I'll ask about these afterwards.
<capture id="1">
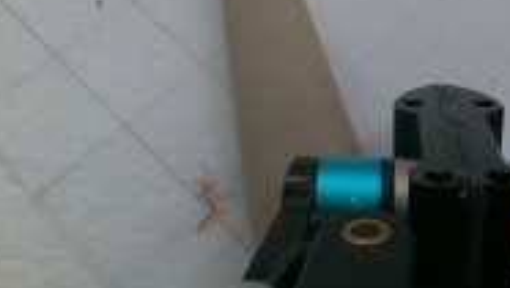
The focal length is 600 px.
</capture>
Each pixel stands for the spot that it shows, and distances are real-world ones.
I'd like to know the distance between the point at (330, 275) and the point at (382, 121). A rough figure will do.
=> about 58 mm
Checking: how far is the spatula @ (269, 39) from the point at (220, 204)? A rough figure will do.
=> about 35 mm
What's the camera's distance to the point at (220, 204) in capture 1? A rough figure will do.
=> about 116 mm
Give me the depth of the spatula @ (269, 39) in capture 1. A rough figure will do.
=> about 124 mm
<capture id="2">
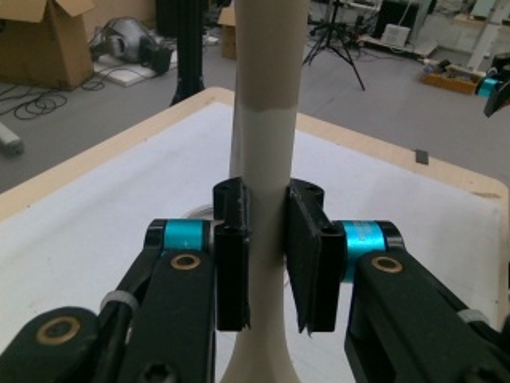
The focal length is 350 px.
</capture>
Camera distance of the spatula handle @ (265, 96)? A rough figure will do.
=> about 80 mm
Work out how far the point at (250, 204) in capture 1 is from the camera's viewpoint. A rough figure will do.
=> about 112 mm
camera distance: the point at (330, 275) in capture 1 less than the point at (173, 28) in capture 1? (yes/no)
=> yes
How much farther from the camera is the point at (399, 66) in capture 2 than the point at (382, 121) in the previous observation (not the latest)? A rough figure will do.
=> 2948 mm
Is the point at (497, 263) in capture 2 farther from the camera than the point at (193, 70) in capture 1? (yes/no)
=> yes
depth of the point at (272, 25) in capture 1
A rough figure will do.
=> about 126 mm
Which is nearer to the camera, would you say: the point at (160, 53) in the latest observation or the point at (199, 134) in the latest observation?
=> the point at (199, 134) in the latest observation
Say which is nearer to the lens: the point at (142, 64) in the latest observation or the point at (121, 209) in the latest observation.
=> the point at (121, 209) in the latest observation
